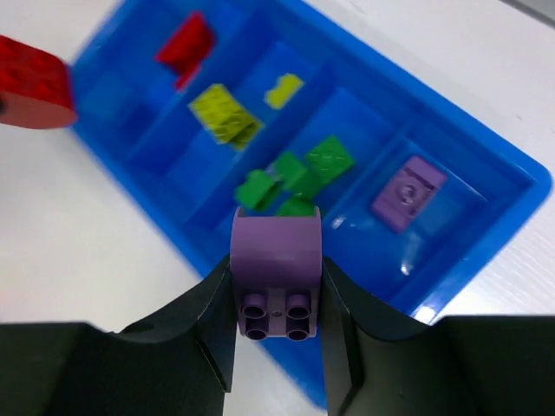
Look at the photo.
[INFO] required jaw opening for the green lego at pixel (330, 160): 3.0 cm.
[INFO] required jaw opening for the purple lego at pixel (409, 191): 3.4 cm.
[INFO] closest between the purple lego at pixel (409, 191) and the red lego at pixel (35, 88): The red lego.
